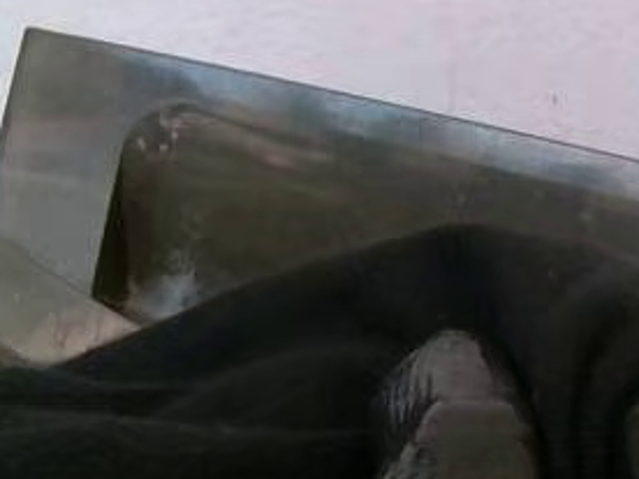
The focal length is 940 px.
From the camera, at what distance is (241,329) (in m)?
0.125

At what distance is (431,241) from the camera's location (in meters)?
0.119

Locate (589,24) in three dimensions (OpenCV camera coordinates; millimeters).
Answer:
(143, -115, 497)

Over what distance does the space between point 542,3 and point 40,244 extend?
29.7cm

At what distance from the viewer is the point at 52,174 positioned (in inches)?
13.68

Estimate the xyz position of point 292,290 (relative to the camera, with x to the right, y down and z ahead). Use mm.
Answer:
(-3, 7, 126)

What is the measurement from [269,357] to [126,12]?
511mm

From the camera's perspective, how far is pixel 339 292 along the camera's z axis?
12.3 centimetres

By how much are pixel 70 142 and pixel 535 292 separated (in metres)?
0.277

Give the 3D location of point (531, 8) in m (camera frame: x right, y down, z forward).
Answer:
(0.114, -0.125, 0.508)

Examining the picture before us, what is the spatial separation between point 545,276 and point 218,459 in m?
0.037

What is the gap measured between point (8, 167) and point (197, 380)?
0.863ft

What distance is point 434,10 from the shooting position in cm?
52.6

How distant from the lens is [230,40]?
57.0 cm

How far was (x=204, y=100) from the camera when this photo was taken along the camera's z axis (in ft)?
1.056

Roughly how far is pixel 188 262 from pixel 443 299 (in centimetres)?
21.7

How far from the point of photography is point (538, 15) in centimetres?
50.6

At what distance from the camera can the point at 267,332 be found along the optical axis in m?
0.123
